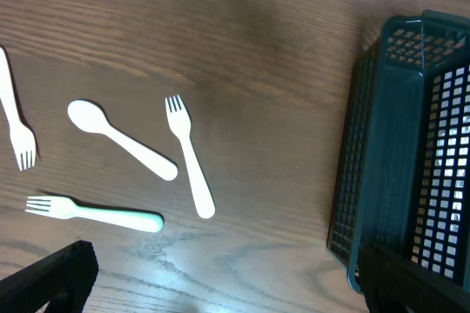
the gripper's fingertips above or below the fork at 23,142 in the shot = below
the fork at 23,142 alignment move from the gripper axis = left by 24.6 cm / down by 6.3 cm
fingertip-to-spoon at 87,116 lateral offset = left by 17.0 cm
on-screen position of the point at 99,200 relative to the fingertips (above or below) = above
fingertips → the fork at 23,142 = 35.4 cm
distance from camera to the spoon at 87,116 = 35.1 cm
